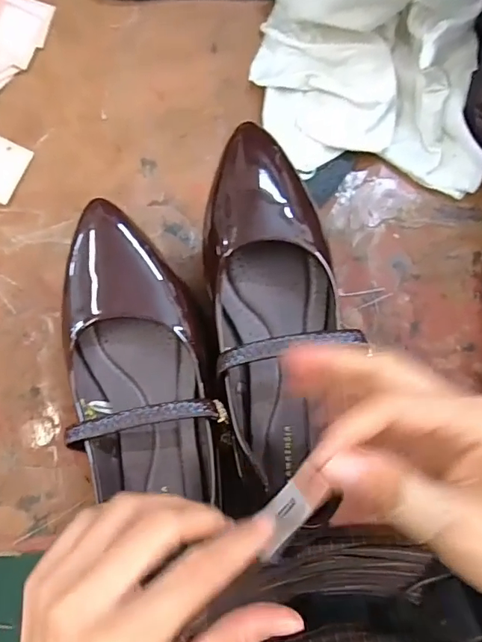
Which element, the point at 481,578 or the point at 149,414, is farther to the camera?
the point at 149,414

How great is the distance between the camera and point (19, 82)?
1.364 ft

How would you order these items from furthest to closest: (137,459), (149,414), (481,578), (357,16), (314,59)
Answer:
(314,59), (357,16), (137,459), (149,414), (481,578)

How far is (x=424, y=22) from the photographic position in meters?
0.393

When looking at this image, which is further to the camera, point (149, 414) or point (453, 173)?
point (453, 173)

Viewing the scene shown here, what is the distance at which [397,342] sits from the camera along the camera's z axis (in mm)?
411

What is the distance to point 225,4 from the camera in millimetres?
439

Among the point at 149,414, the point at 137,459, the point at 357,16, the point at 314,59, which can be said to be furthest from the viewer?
the point at 314,59

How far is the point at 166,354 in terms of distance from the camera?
330 mm

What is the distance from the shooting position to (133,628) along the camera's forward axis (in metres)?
0.162

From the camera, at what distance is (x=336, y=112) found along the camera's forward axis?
1.376 feet

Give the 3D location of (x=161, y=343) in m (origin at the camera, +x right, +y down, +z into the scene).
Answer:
(-0.055, 0.017, 0.330)

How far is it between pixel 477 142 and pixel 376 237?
106mm

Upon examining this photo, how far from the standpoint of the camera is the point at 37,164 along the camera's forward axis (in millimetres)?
410

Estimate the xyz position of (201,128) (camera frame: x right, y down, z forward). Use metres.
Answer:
(-0.034, -0.160, 0.423)

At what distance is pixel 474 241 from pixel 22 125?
1.303 feet

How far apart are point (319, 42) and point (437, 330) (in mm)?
260

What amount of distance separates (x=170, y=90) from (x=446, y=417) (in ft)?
1.179

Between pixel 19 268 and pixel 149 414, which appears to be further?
pixel 19 268

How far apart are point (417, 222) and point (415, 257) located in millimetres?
31

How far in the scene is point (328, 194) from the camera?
42.2 cm

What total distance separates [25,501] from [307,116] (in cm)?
38.9

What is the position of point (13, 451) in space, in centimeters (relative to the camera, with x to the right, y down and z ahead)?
(-18.2, 10.5, 37.4)
